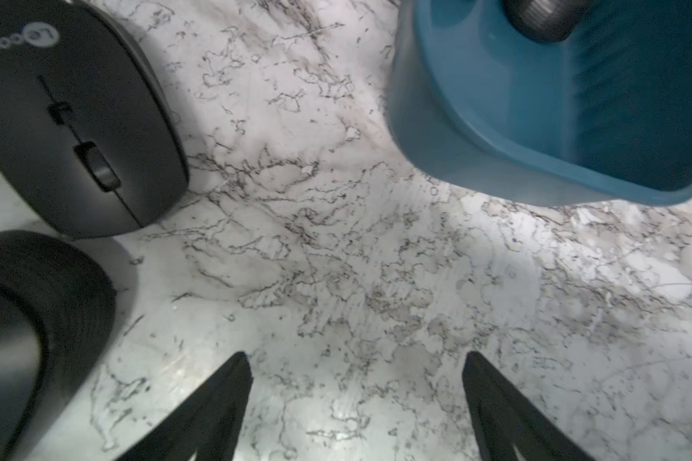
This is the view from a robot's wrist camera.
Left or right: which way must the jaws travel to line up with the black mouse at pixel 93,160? left
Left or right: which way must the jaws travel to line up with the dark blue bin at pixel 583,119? right
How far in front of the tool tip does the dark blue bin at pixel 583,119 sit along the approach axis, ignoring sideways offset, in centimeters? approximately 13.7 cm
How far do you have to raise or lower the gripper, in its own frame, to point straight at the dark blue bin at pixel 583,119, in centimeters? up: 6.9 cm
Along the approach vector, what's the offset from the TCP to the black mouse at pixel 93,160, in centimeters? approximately 3.8 cm
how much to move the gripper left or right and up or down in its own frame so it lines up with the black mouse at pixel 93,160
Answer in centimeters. left: 10.6 cm / up: 6.4 cm
